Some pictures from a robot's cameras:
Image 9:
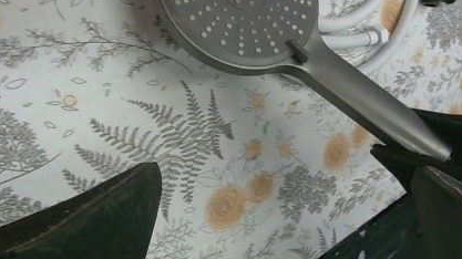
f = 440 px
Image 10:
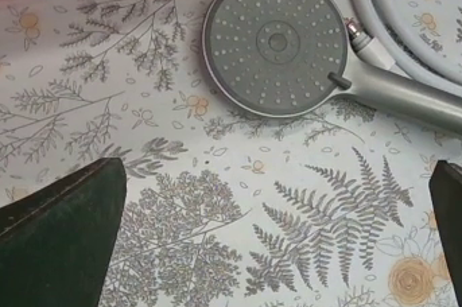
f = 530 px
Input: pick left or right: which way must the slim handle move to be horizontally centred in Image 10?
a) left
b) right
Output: a
